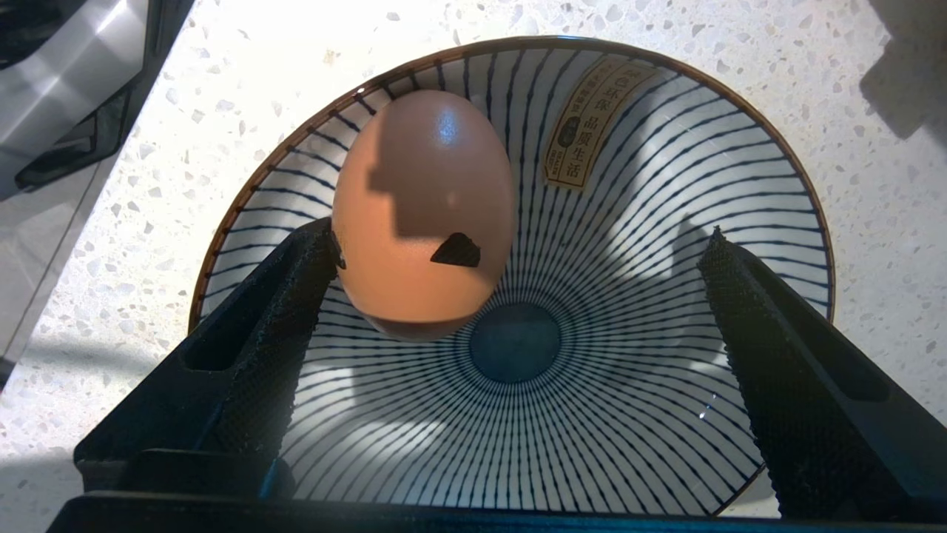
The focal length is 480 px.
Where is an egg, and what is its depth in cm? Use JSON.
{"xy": [422, 215], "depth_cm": 9.5}
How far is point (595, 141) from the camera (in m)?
0.137
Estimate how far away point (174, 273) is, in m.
0.148
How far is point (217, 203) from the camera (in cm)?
14.3
